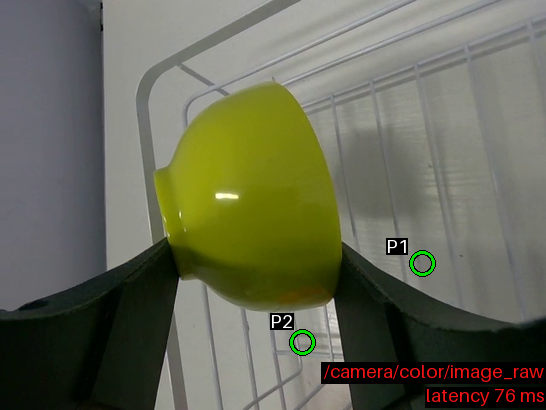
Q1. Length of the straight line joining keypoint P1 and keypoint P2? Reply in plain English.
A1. As the crow flies, keypoint P1 to keypoint P2 is 120 millimetres.

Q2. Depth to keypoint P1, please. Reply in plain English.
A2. In this image, the depth of keypoint P1 is roughly 234 millimetres.

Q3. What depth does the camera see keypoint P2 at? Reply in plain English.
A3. Along the camera's viewing axis, keypoint P2 is 282 millimetres out.

